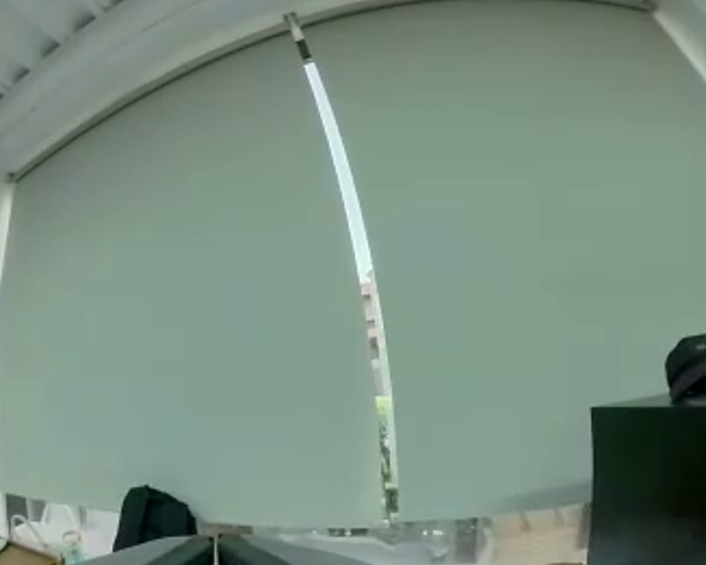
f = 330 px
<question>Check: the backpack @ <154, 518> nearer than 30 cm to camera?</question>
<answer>no</answer>
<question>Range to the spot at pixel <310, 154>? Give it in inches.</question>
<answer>about 43.2 in</answer>
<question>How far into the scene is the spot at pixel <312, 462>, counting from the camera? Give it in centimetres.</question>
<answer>about 80.3 cm</answer>
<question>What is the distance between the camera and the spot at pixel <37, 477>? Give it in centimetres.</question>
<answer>about 73.9 cm</answer>
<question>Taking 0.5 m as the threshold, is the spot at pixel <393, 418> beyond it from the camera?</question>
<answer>yes</answer>
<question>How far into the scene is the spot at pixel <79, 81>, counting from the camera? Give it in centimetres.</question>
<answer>about 116.0 cm</answer>
